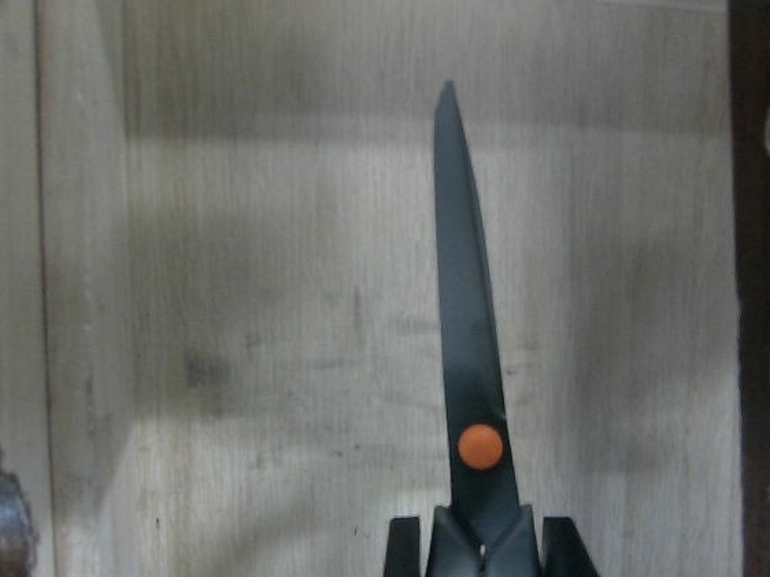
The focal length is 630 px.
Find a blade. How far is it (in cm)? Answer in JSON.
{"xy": [484, 495], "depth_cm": 14.8}
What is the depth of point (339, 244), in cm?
19.7
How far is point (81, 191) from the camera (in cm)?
15.0
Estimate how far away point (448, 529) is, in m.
0.147
